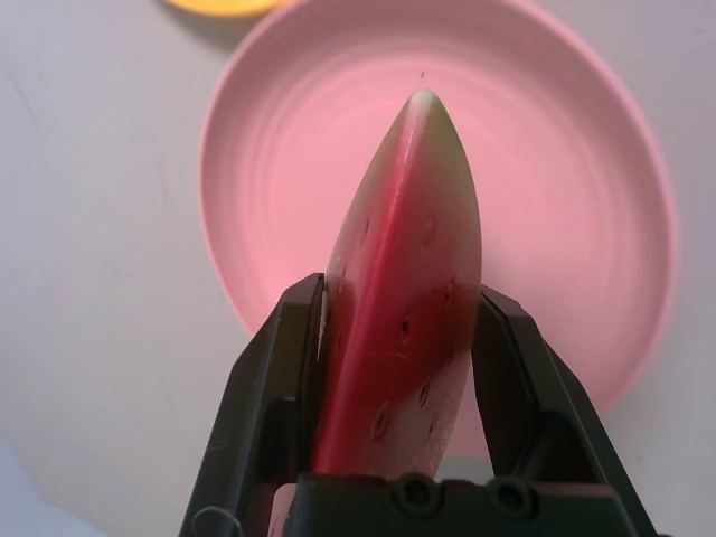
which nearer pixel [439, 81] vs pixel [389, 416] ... Pixel [389, 416]
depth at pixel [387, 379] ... 3 inches
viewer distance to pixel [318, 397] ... 3 inches
